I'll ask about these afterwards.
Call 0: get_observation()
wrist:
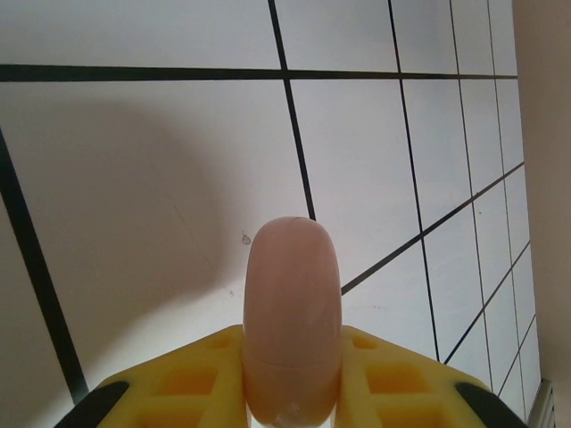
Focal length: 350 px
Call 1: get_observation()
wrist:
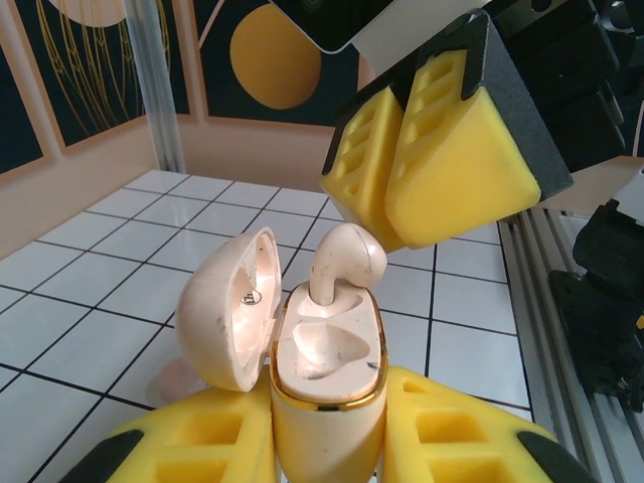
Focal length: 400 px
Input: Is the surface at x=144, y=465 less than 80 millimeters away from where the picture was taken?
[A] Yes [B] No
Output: A
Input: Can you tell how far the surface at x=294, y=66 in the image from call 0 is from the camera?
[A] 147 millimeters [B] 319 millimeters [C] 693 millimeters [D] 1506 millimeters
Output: A
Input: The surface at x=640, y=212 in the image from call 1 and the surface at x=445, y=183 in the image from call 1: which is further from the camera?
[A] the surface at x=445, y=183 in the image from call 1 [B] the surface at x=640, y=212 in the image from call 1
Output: B
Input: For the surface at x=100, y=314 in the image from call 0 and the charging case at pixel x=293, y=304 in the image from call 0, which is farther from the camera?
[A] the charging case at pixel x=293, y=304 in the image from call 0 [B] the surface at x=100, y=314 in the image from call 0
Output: B
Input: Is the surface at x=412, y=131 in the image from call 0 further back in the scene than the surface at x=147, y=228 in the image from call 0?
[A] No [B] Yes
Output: B
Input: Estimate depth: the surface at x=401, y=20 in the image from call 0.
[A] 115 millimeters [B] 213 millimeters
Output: B
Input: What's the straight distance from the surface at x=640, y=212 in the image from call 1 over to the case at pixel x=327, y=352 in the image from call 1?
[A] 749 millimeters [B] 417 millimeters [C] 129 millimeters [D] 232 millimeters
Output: B
